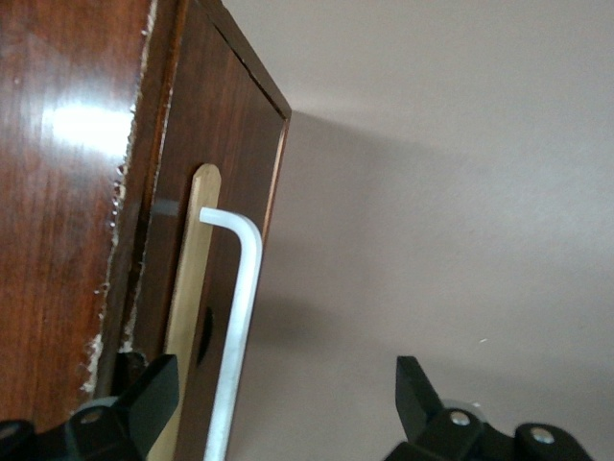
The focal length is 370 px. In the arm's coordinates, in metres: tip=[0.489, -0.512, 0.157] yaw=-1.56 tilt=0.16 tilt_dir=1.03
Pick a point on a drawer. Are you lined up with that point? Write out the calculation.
Drawer: pixel (189, 287)
Spot straight below the gripper: (324, 303)
Error right in the image ≈ -0.049 m
Error up in the image ≈ 0.038 m
Image right, in the arm's axes = (cos(yaw), sin(yaw)) = (cos(-1.56), sin(-1.56)) = (0.011, -1.000)
Image up, in the arm's axes = (-sin(yaw), cos(yaw)) = (1.000, 0.011)
Move = error right · image right + error up · image up = -0.049 · (0.011, -1.000) + 0.038 · (1.000, 0.011) = (0.037, 0.049) m
Target = tip + move = (0.489, -0.512) + (0.037, 0.049) = (0.526, -0.463) m
Distance to move = √(0.037² + 0.049²) = 0.061 m
Lined up (within 0.02 m)? 0.061 ≥ 0.02, so no
